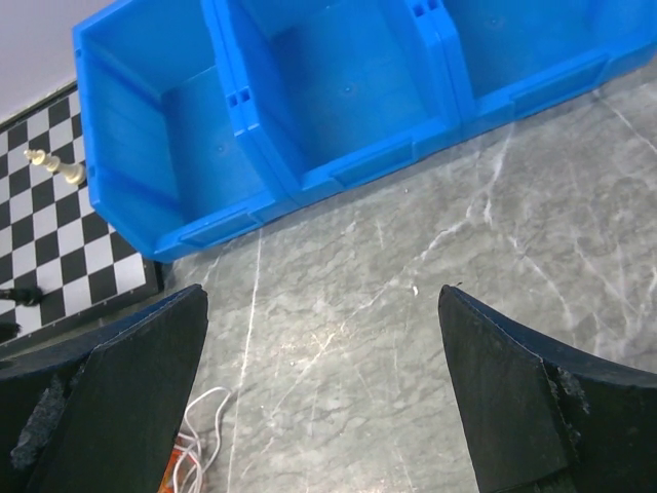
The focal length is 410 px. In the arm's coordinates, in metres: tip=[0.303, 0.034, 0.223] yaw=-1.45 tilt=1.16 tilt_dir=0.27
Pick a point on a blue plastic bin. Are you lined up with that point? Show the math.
Blue plastic bin: at (175, 182)
Where the gripper would land, going straight down: (413, 326)
Error right in the picture ~ -0.251 m
Error up in the picture ~ 0.157 m
Picture right, in the arm's axes = (cos(yaw), sin(yaw)) = (cos(-1.45), sin(-1.45)) = (0.121, -0.993)
Picture up, in the arm's axes = (-sin(yaw), cos(yaw)) = (0.993, 0.121)
Move = error right * picture right + error up * picture up = -0.251 * (0.121, -0.993) + 0.157 * (0.993, 0.121) = (0.126, 0.268) m
New position = tip + move = (0.303, 0.034) + (0.126, 0.268) = (0.429, 0.302) m
Distance to move = sqrt(0.126**2 + 0.268**2) = 0.296 m
Lined up (within 0.02 m)? 0.296 >= 0.02, so no
